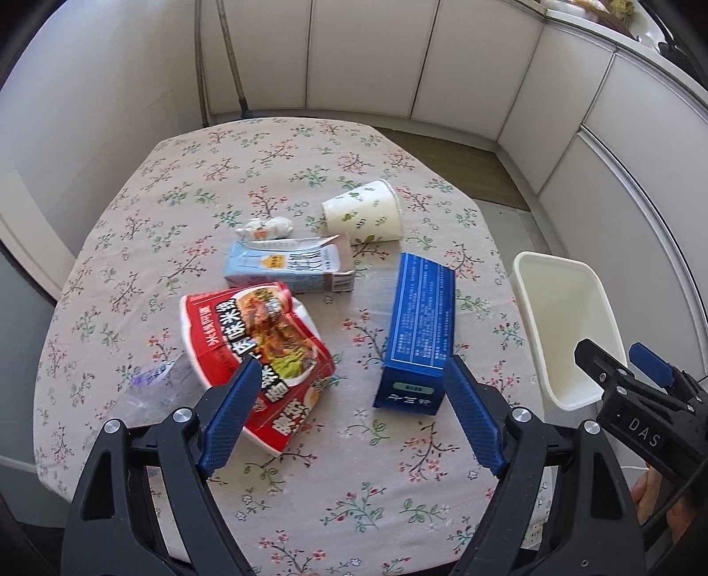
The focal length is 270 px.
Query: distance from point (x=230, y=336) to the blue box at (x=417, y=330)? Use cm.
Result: ~14.0 centimetres
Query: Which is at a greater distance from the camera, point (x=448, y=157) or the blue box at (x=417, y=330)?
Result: point (x=448, y=157)
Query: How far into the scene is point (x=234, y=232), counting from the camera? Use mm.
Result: ~293 millimetres
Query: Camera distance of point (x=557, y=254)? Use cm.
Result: ~69.4 centimetres
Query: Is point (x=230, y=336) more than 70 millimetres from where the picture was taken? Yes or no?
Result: yes
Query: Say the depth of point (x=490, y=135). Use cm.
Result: ~92.3 centimetres
